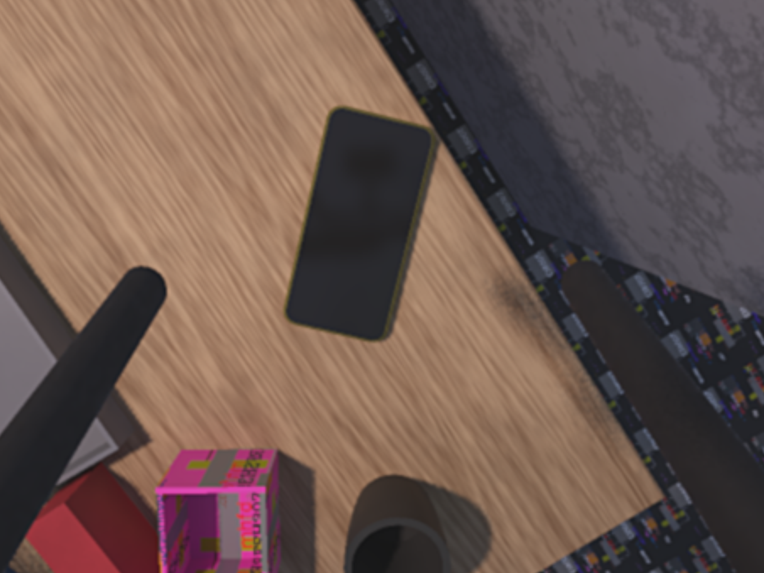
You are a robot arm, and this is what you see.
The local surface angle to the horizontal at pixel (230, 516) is 0 deg.
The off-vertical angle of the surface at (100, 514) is 0 deg.
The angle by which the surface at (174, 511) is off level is 90 deg.
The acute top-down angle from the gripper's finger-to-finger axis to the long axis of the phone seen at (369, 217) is 76 deg.
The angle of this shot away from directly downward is 12 deg.
